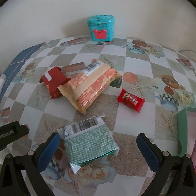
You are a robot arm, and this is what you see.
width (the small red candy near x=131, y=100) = 2 cm.
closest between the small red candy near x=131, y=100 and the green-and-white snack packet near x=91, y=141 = The green-and-white snack packet.
